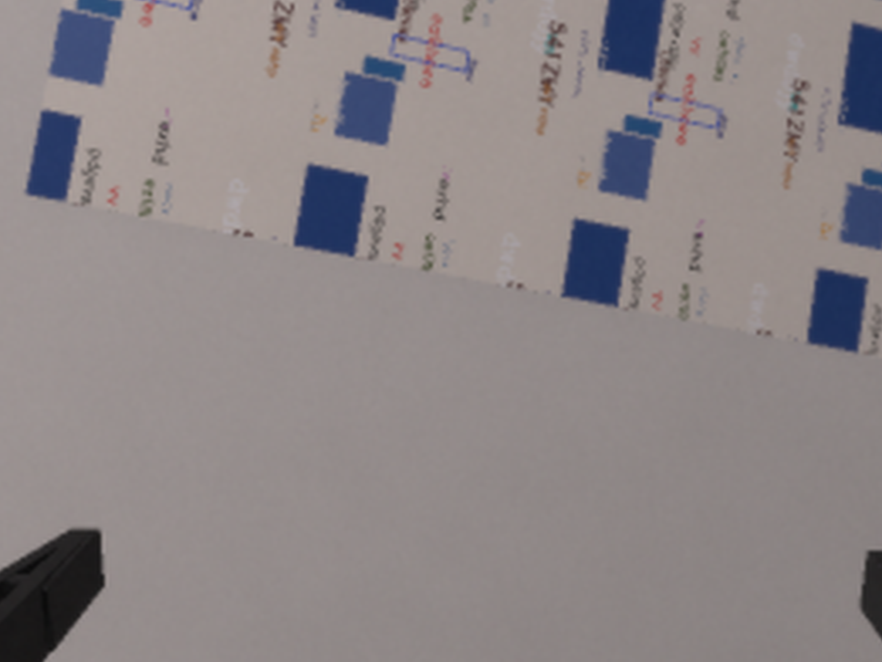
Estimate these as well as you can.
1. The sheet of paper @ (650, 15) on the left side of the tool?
no
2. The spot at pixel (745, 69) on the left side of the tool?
no
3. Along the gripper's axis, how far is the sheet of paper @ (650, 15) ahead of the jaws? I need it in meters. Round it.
The sheet of paper @ (650, 15): 0.15 meters.
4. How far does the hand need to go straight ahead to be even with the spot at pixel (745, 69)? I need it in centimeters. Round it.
15 centimeters.
